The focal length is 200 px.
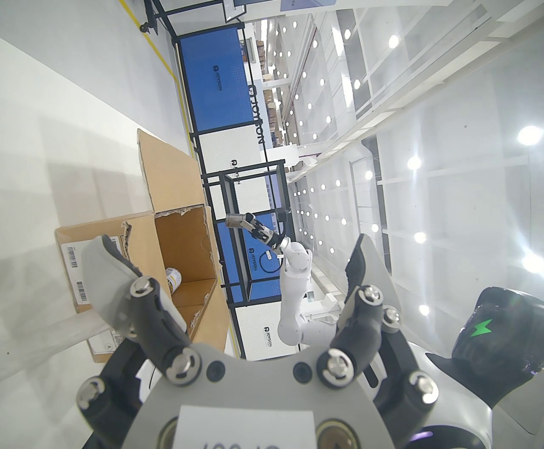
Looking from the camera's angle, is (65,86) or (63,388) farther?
(65,86)

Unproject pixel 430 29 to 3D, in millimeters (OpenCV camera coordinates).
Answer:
(2760, -3217, 2877)

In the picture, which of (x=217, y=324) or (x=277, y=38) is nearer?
(x=217, y=324)

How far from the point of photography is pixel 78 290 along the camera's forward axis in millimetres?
314

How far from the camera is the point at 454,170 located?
3477mm

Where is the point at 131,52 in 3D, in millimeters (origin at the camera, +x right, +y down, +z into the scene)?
(-1196, -1647, 1767)

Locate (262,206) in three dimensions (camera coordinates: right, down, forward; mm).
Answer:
(34, -373, 3412)

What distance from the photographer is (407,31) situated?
124.80 inches

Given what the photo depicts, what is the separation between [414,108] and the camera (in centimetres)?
390.4

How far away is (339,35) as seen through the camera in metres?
4.30

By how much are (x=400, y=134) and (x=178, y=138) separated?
14.836 feet

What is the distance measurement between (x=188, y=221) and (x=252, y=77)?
11.745ft

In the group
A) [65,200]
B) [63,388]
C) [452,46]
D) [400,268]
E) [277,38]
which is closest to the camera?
[63,388]

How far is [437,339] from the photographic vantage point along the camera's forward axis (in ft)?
13.31

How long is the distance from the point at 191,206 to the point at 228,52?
12.535 ft

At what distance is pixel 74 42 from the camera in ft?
3.54

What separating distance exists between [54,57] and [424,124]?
531.6 centimetres

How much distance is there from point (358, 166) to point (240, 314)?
15.455ft

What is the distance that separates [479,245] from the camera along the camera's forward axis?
10.882ft

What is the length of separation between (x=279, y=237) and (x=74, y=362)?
597 mm

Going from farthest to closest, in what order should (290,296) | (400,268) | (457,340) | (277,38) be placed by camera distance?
(277,38)
(400,268)
(290,296)
(457,340)

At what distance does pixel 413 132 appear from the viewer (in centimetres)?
401.1
